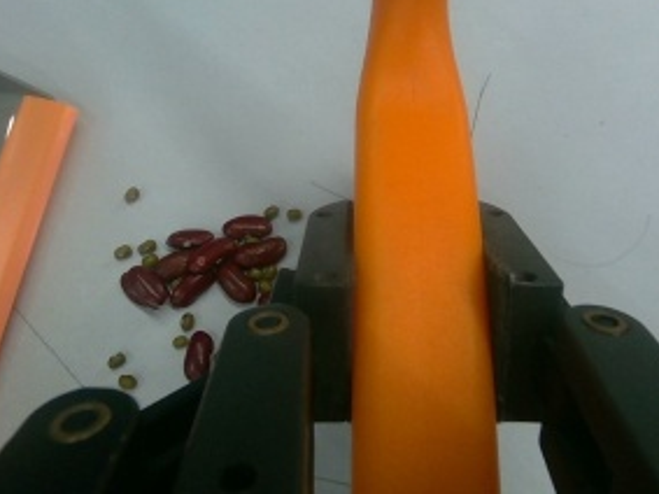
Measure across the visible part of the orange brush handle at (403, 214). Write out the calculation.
True size ≈ 2.2 cm
Opposite edges: (355, 214), (478, 214)
Size in pixels = 478 − 355 = 123 px
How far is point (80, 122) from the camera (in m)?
0.187
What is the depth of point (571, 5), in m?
0.237
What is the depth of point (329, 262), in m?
0.084
